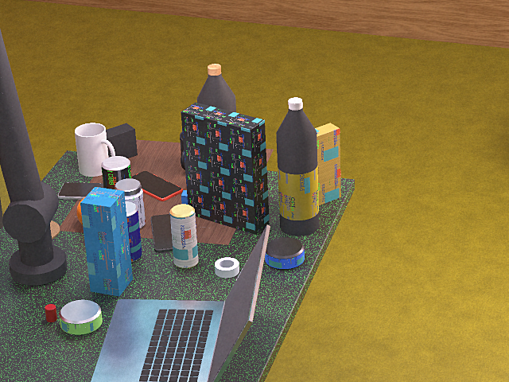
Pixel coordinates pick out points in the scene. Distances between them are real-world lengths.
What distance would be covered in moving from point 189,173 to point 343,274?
3.642 ft

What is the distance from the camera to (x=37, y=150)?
5.103 metres

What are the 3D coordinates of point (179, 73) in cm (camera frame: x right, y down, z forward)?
(-28.4, -44.3, 560.4)

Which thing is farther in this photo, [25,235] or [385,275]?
[385,275]

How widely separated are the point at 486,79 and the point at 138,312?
8.933 ft

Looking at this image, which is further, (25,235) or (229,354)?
(25,235)

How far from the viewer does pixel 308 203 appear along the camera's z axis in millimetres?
3251

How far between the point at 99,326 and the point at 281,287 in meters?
0.392

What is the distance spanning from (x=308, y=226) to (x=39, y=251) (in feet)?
1.942

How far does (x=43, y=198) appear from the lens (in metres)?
3.107

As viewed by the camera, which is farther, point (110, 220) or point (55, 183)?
point (55, 183)

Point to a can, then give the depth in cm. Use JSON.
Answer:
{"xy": [184, 236], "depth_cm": 314.3}

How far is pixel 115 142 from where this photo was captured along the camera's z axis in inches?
141.85

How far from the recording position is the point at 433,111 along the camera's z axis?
522.7cm

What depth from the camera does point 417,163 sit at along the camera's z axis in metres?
4.898

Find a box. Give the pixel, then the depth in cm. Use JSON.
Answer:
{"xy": [226, 167], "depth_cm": 325.9}

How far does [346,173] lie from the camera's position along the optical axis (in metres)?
4.857

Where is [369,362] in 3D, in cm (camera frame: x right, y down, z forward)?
(30.5, 45.5, 394.0)

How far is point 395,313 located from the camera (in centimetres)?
413.8
